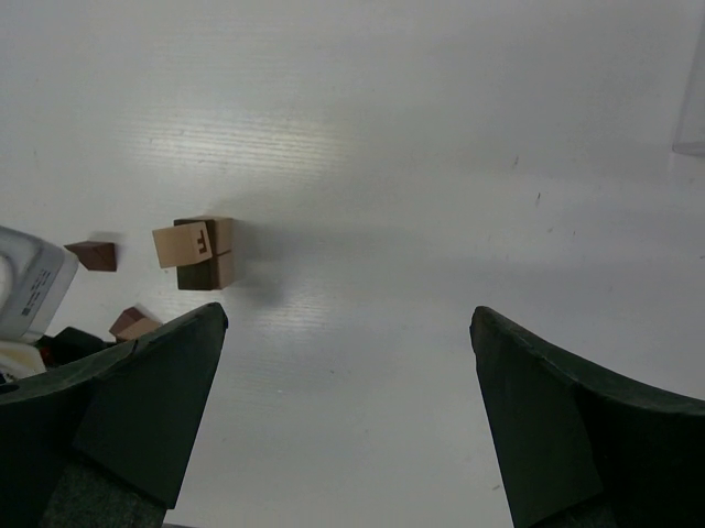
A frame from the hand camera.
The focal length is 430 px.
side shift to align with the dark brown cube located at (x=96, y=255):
left by 23.9 cm
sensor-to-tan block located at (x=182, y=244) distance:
32.3 cm
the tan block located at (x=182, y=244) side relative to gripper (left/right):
left
